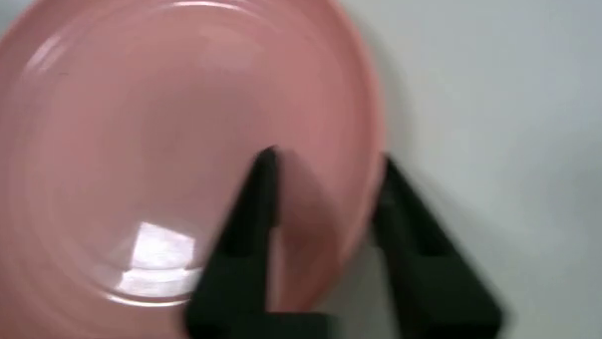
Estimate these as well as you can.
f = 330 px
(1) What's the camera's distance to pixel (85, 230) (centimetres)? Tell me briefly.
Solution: From the viewpoint of this photo, pixel (85, 230) is 16.6 centimeters away.
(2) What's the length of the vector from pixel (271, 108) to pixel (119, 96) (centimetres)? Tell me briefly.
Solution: The actual distance between pixel (271, 108) and pixel (119, 96) is close to 8.4 centimeters.
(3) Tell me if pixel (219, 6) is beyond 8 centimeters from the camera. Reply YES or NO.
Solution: YES
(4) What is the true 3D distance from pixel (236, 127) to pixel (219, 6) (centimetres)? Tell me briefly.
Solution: Measured point to point, pixel (236, 127) and pixel (219, 6) are 6.5 centimeters apart.
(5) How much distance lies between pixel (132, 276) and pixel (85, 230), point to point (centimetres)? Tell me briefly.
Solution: Measured point to point, pixel (132, 276) and pixel (85, 230) are 3.7 centimeters apart.
